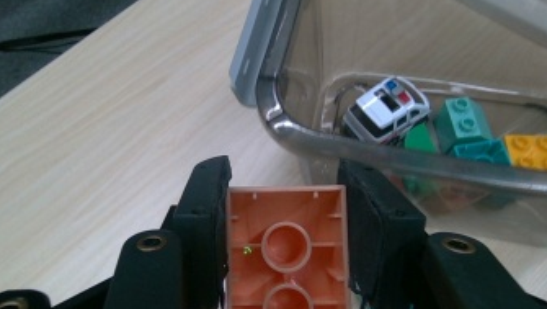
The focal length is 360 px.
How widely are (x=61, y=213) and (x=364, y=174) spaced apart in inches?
11.29

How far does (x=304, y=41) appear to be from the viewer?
0.23 meters

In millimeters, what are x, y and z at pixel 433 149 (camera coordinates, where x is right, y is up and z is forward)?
(115, 3, 263)

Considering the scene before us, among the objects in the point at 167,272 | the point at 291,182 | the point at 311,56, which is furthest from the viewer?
the point at 291,182

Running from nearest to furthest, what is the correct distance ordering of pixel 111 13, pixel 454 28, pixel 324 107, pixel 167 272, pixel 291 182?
pixel 167 272 → pixel 291 182 → pixel 324 107 → pixel 454 28 → pixel 111 13

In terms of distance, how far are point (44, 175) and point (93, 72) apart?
116 mm

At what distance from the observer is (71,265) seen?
10.58 inches

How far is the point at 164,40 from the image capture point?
36.7 cm

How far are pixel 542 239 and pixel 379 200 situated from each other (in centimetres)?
22.2

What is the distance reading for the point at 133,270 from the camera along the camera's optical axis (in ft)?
0.20

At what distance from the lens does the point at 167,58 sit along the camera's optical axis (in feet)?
1.17

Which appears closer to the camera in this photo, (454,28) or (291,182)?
(291,182)

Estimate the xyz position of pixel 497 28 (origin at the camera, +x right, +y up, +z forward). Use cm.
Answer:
(19.9, 11.2, 33.2)

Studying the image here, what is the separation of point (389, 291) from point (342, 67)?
270 mm

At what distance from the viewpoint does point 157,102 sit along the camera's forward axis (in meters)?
0.33

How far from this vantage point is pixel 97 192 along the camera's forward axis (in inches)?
11.64

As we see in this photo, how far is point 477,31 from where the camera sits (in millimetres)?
332

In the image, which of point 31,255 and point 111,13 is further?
point 111,13

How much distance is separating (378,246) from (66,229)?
28.7 cm

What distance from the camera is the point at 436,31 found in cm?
33.6

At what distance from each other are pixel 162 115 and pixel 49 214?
13.0 cm

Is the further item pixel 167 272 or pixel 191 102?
pixel 191 102

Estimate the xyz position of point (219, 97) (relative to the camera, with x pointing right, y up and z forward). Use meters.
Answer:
(-0.050, 0.053, 0.328)
